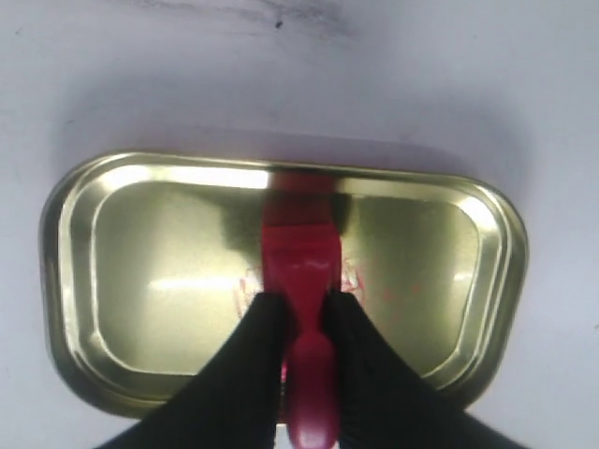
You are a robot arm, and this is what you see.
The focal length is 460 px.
Camera distance of the red stamp at column 299, row 263? No need to be exact.
Approximately 11 cm
If you stretched a string from the red stamp at column 299, row 263 straight to pixel column 343, row 257, how long would it be? No need to be exact.
Approximately 3 cm
is the gold tin lid at column 151, row 282 closer than 30 cm to the camera
Yep
What's the as-the-crow-flies distance from the gold tin lid at column 151, row 282 to pixel column 526, row 340? No need to be exact.
Approximately 12 cm
Which is closest to the camera between pixel column 526, row 340 and pixel column 499, row 103?
Pixel column 499, row 103
What is the true 3D distance from pixel column 363, row 296 to pixel column 499, row 103? No need to be exact.
Approximately 7 cm
Can you tell how far pixel column 363, row 296 is from the camera? No need to be exact.
Approximately 14 cm
So how far away from us is pixel column 568, row 34 in this picture? No need to be exact.
Approximately 12 cm
